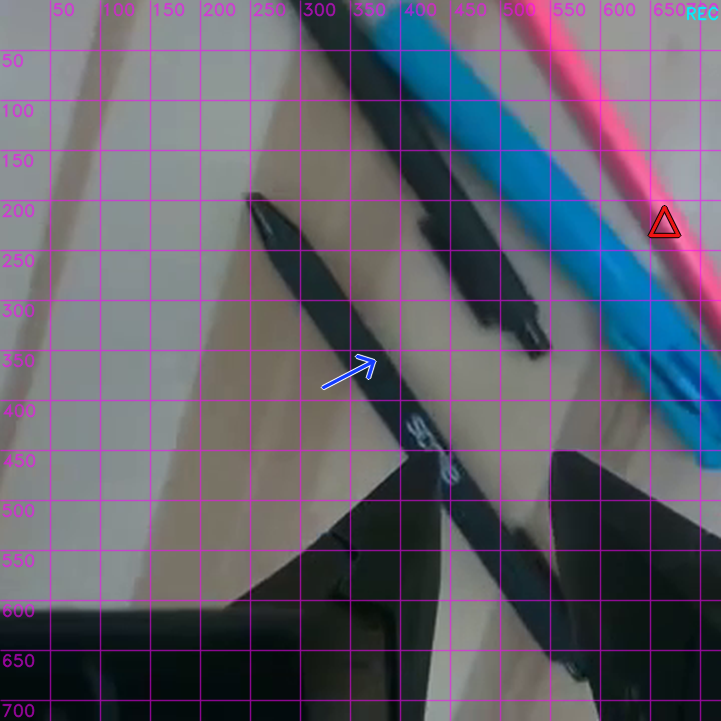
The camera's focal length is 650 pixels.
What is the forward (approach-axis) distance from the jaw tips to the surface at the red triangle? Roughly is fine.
61 millimeters
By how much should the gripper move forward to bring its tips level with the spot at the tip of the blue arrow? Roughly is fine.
50 millimeters
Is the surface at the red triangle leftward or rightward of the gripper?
Right
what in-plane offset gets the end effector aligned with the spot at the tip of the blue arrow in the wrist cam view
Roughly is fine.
Left: 25 millimeters, up: 2 millimeters
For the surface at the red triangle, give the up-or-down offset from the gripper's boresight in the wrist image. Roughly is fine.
Up: 34 millimeters
